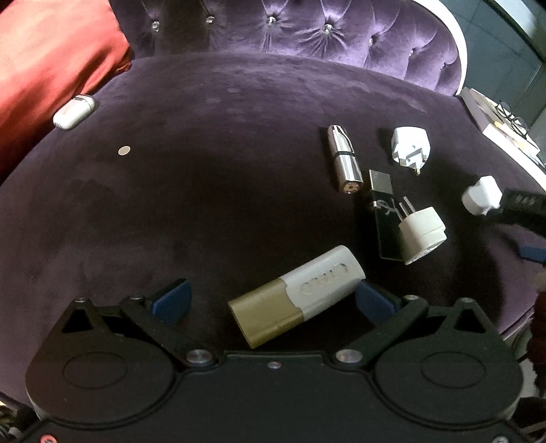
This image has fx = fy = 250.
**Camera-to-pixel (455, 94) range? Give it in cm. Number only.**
45.6

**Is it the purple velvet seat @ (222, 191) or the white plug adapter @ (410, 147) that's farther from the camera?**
white plug adapter

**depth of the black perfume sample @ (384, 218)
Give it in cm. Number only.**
17.1

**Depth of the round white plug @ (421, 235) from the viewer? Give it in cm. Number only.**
15.5

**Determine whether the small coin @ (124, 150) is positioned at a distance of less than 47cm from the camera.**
yes

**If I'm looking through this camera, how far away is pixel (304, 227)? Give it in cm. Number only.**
18.0

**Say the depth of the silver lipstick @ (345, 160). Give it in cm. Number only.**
20.0

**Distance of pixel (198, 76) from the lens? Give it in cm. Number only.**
27.3

